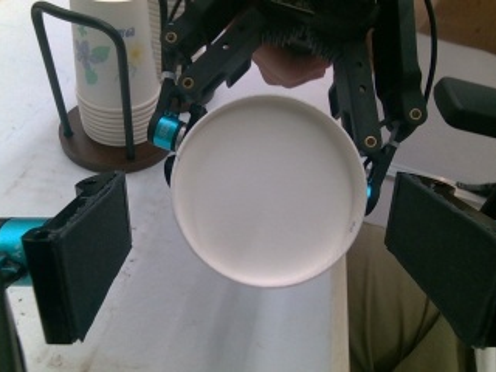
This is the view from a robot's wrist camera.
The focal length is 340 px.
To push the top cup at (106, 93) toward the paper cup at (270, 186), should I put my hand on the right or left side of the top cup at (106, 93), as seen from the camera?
left
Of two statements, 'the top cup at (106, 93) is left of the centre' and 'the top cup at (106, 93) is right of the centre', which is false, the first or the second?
the second
